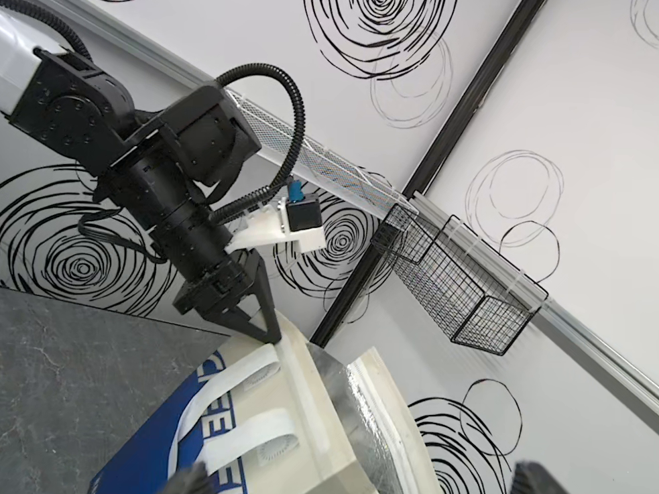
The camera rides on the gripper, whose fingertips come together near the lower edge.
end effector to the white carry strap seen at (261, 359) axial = 273 millimeters.
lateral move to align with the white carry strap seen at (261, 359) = Left 100 millimeters.
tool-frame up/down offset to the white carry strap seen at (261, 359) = Down 212 millimeters.
